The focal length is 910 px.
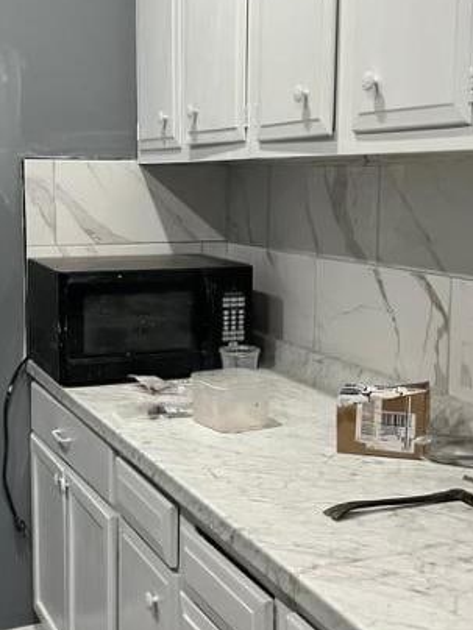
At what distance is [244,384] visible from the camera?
2.05m

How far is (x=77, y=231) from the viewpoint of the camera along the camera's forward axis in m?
2.69

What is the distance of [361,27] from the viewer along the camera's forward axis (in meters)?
1.60

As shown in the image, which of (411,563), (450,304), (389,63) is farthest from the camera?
(450,304)

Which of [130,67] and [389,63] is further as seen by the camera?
[130,67]

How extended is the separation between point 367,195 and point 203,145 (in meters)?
0.44

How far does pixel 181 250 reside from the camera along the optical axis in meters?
2.83

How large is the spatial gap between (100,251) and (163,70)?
585mm

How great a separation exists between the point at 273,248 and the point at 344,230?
1.25 ft

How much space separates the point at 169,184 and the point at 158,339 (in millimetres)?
609

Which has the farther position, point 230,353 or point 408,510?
point 230,353

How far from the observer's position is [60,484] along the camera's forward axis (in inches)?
94.1

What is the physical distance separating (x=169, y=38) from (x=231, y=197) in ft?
1.96

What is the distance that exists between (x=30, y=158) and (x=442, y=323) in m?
1.32

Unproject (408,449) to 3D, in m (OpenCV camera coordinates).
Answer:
(0.32, 0.25, 1.73)

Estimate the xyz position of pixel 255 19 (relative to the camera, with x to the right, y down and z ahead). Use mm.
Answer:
(41, -649, 1975)

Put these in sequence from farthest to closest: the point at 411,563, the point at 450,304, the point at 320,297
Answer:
1. the point at 320,297
2. the point at 450,304
3. the point at 411,563

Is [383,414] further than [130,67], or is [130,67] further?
[130,67]

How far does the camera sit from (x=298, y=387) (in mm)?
2323

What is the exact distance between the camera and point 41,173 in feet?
8.56

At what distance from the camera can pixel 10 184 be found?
102 inches

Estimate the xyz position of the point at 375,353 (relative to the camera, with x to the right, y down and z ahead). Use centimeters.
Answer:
(32, 9, 214)

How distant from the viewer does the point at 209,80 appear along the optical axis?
7.18 feet
